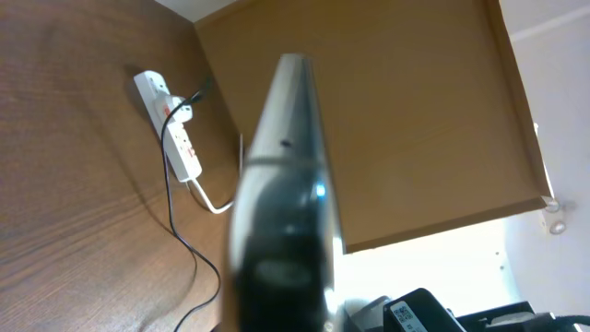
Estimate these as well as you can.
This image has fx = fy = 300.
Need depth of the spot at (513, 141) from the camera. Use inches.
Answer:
roughly 31.6 in
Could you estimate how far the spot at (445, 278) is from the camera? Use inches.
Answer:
roughly 100.5 in
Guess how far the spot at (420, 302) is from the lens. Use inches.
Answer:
roughly 5.7 in
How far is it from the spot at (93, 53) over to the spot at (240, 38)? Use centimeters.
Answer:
roughly 51.8 cm
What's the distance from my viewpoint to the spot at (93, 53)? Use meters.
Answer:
roughly 0.445 m
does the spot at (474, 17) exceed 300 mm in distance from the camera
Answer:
yes
